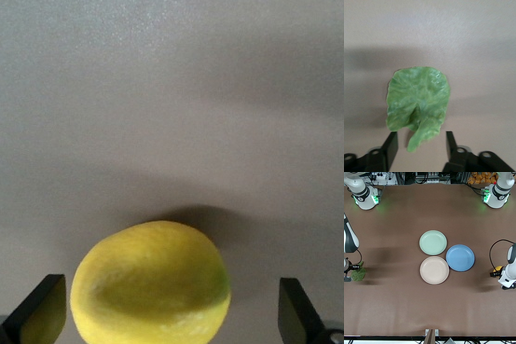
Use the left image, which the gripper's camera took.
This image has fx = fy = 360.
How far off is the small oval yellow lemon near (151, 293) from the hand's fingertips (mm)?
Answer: About 22 mm
